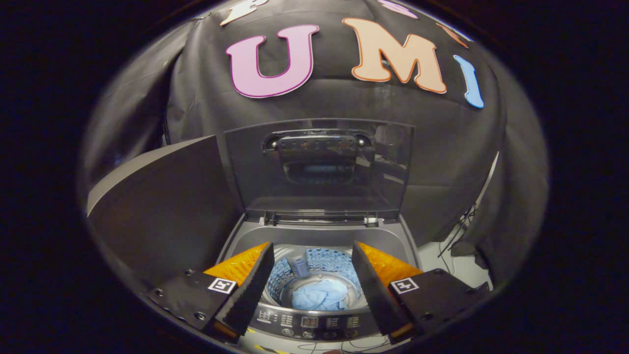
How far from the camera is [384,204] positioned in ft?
1.05

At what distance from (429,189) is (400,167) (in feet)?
1.23

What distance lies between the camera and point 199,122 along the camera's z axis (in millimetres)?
408

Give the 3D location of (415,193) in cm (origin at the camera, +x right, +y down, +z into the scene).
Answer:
(37.4, 4.5, 53.2)

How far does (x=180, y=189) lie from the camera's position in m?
0.17

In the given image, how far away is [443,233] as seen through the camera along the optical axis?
0.69 metres

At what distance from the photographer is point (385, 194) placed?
1.014 ft

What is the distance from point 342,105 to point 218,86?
414 mm

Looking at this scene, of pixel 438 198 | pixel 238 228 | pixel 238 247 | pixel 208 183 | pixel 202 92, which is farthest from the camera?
pixel 438 198

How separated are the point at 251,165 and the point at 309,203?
15.0cm

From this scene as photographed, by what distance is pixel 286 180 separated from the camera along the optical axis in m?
0.31

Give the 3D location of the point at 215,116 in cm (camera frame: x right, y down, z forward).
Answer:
(-34.8, -26.0, 41.9)

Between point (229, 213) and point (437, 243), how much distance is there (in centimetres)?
125.3

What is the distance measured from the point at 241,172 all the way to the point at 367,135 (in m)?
0.26

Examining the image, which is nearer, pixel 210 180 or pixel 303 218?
pixel 210 180

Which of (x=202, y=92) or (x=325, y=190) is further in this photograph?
(x=202, y=92)

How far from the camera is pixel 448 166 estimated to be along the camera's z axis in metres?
0.46

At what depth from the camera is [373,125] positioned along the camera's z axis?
0.24 m

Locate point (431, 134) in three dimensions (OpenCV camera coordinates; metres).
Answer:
(0.374, -0.185, 0.408)

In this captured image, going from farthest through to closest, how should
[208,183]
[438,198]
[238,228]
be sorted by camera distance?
[438,198] → [238,228] → [208,183]

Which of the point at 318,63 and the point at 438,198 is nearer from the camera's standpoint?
the point at 318,63

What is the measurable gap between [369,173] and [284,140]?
0.545ft

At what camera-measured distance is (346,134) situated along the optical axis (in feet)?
0.83
